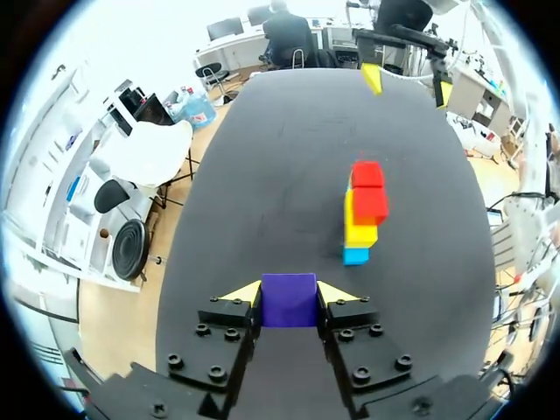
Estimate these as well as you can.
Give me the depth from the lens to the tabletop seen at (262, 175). About 34.6 cm
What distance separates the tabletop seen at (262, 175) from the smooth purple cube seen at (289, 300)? About 28.0 cm
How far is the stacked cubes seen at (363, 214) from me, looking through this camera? About 16.4 cm
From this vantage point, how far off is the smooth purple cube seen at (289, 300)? About 10.1 cm
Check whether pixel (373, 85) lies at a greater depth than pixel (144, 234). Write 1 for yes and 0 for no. 0
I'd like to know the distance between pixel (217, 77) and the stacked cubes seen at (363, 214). About 226.1 cm
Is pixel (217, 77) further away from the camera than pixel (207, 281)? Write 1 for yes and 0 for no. 1
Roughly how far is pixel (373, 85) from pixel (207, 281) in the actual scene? About 37.1 cm
